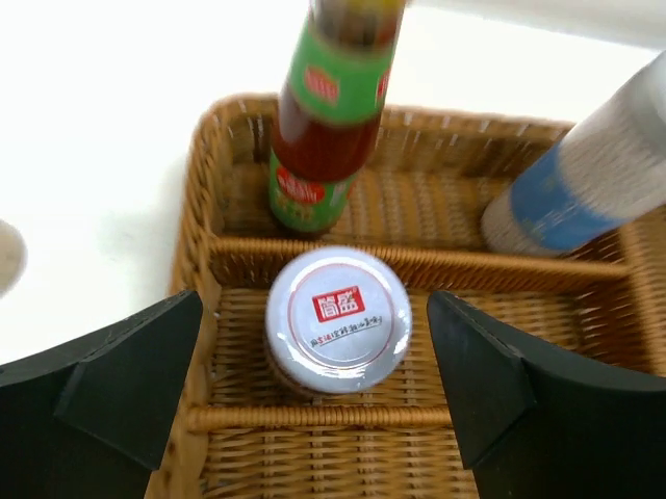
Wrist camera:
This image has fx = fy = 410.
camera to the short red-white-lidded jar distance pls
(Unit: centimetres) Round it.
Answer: 17 cm
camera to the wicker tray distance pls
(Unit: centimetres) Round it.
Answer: 23 cm
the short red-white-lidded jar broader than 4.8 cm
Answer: yes
